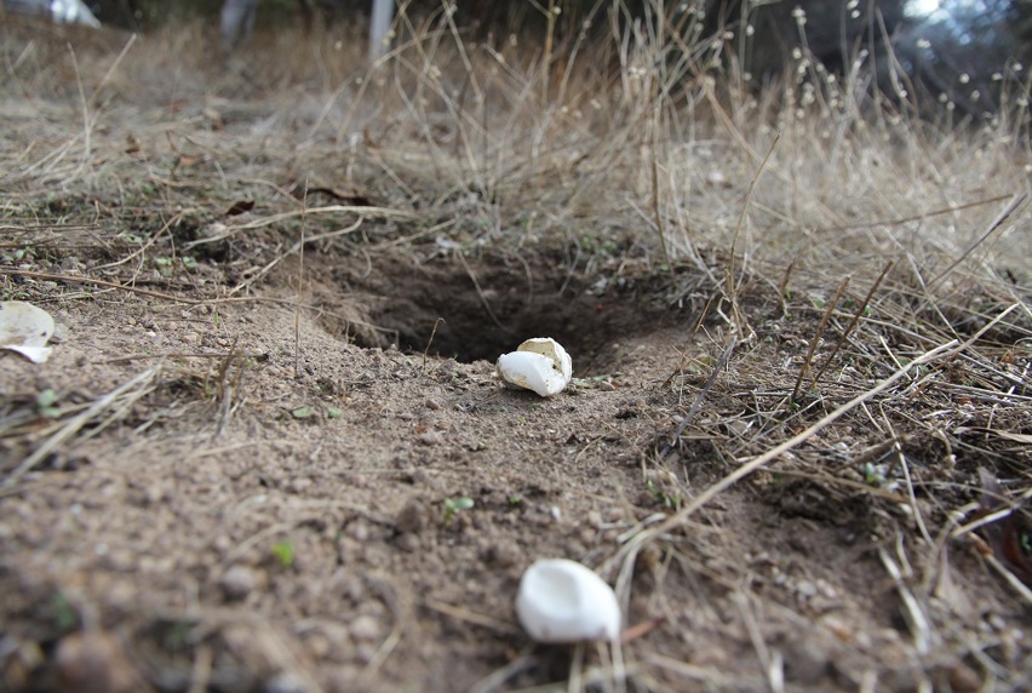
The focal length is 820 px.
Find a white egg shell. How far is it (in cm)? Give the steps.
Pixel: (567, 603)
Opposite edges: (520, 588), (619, 620)
Apparent size = √((619 − 520)² + (620 − 588)²) = 104 px
Actual size ≈ 2.6 cm
Depth = focal length × actual size ÷ apparent size = 820 × 2.6 ÷ 104 = 20.5 cm
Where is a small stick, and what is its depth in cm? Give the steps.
Pixel: (299, 287)
Opposite edges: (294, 377), (307, 178)
Apparent size = √((307 − 294)² + (377 − 178)²) = 199 px
Actual size ≈ 7.5 cm
Depth = focal length × actual size ÷ apparent size = 820 × 7.5 ÷ 199 = 30.9 cm
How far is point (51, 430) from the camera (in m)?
0.235
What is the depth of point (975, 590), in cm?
23.5
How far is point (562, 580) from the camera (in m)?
0.211
